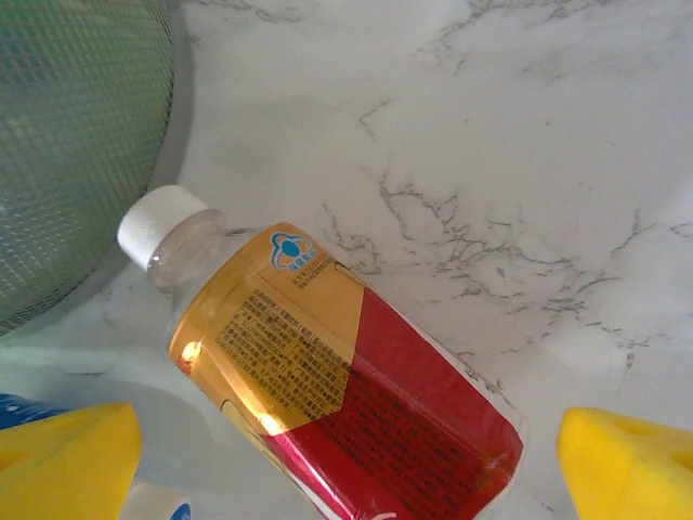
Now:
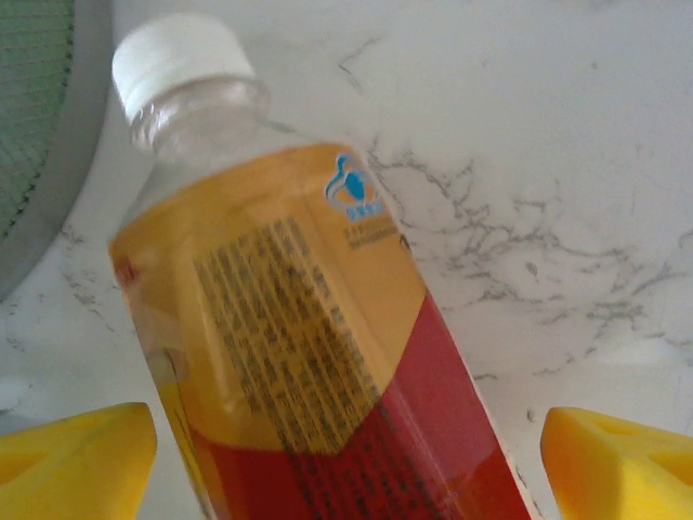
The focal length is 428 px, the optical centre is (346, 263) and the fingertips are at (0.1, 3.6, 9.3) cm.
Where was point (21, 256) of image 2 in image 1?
[115, 260]
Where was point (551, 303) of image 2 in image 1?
[515, 298]
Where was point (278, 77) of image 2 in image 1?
[314, 128]
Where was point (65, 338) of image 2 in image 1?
[147, 319]
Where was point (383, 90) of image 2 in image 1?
[391, 138]
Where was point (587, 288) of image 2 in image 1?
[542, 287]
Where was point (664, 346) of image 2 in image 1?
[601, 332]
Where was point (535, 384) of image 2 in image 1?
[503, 359]
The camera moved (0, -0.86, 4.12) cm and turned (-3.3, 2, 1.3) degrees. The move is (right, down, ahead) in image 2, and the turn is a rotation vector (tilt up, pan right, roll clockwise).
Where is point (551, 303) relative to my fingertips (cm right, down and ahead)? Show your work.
Same point in image 1: (515, 298)
Lens distortion: small
Corrected for the turn = (515, 298) rotated by (3.3, -2, -1.3) degrees = (498, 269)
Shift in x = 498 - 551 = -53 px
Pixels from centre = 498 - 346 = 152 px
Depth = (focal length * move right - pixels from centre * move ahead) / shift = (428 * 0 - 152 * 4.12) / (-53) = (0 - 626.24) / (-53) = -626.24 / (-53) = 11.8 cm
Right of the camera = (x - centre x) * depth / focal length = (551 - 346) * 11.8 / 428 = 5.7 cm
Down from the camera = (y - centre y) * depth / focal length = (303 - 263) * 11.8 / 428 = 1.1 cm
Offset = (right, down, depth) - fingertips = (5.7, 1.1, 11.8) - (0.1, 3.6, 9.3) = (5.6, -2.5, 2.5) cm
Would closing now pinch that exact spot? no
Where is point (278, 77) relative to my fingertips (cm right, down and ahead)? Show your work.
Same point in image 1: (314, 128)
Lens distortion: small
Corrected for the turn = (314, 128) rotated by (3.3, -2, -1.3) degrees = (295, 101)
Shift in y = 101 - 77 = 24 px
Pixels from centre = 101 - 263 = -162 px
Depth = (focal length * move down - pixels from centre * move ahead) / shift = (428 * (-0.86) - (-162) * 4.12) / 24 = (-368.08 - (-667.44)) / 24 = 299.36 / 24 = 12.5 cm
Right of the camera = (x - centre x) * depth / focal length = (278 - 346) * 12.5 / 428 = -2.0 cm
Down from the camera = (y - centre y) * depth / focal length = (77 - 263) * 12.5 / 428 = -5.4 cm
Offset = (right, down, depth) - fingertips = (-2.0, -5.4, 12.5) - (0.1, 3.6, 9.3) = (-2.1, -9.0, 3.2) cm
Would closing now pinch that exact spot? no
